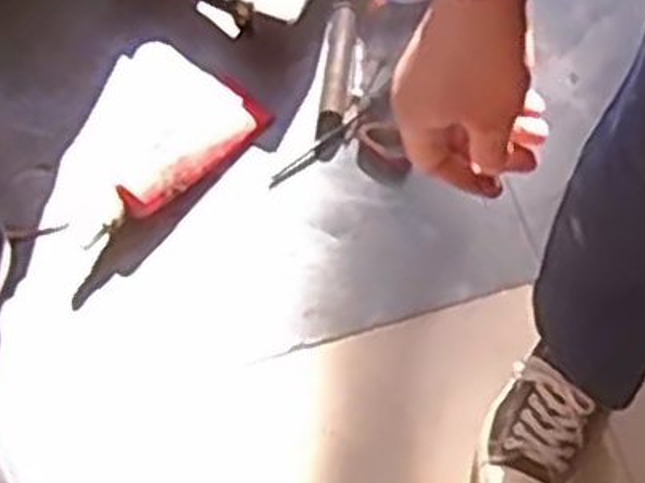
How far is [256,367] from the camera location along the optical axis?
3.681 feet

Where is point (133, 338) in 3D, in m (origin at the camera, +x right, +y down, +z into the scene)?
(-0.198, 0.102, 1.125)

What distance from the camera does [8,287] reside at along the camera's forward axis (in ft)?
3.685

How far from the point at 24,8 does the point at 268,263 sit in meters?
0.480

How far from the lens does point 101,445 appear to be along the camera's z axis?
106.7 centimetres

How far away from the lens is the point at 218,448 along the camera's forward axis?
108.0 centimetres

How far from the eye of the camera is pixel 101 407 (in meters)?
1.088

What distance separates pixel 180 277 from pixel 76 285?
110mm

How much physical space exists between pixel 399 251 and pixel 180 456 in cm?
32.2

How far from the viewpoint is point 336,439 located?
1.090 metres

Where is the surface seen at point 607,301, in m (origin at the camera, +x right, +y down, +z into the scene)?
(0.206, 0.044, 0.783)

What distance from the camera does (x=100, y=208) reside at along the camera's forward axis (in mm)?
1155

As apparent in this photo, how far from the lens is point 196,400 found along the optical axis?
1100mm

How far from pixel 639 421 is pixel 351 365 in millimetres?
298

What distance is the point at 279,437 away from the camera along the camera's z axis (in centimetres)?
108.8

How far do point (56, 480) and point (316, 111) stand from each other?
1.610 ft

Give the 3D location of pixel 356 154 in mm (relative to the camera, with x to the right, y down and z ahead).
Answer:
(37, -98, 1216)
